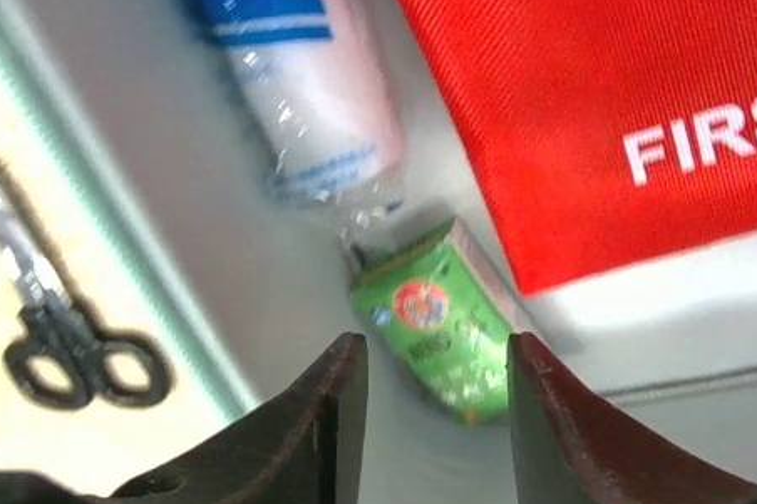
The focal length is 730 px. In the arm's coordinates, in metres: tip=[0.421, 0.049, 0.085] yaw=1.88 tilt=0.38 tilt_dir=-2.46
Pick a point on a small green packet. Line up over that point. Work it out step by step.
Small green packet: pixel (439, 317)
Where the gripper would land: (468, 220)
Offset right in the image ≈ -0.006 m
Offset up in the image ≈ -0.024 m
Image right, in the arm's axes = (cos(yaw), sin(yaw)) = (cos(1.88), sin(1.88)) = (-0.304, 0.953)
Image up, in the arm's axes = (-sin(yaw), cos(yaw)) = (-0.953, -0.304)
Move = offset right × image right + offset up × image up = -0.006 × (-0.304, 0.953) + (-0.024) × (-0.953, -0.304) = (0.025, 0.002) m
Target = tip + move = (0.421, 0.049) + (0.025, 0.002) = (0.446, 0.051) m
Distance to move = √(0.025² + 0.002²) = 0.025 m
Already lined up (within 0.02 m)? 0.025 ≥ 0.02, so no
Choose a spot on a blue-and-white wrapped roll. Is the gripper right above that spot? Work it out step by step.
Blue-and-white wrapped roll: pixel (290, 25)
Where the gripper would land: (468, 220)
Offset right in the image ≈ -0.035 m
Offset up in the image ≈ 0.055 m
Image right, in the arm's axes = (cos(yaw), sin(yaw)) = (cos(1.88), sin(1.88)) = (-0.304, 0.953)
Image up, in the arm's axes = (-sin(yaw), cos(yaw)) = (-0.953, -0.304)
Move = offset right × image right + offset up × image up = -0.035 × (-0.304, 0.953) + 0.055 × (-0.953, -0.304) = (-0.042, -0.050) m
Target = tip + move = (0.421, 0.049) + (-0.042, -0.050) = (0.379, -0.001) m
Distance to move = √((-0.042)² + (-0.050)²) = 0.065 m
Lined up (within 0.02 m)? 0.065 ≥ 0.02, so no
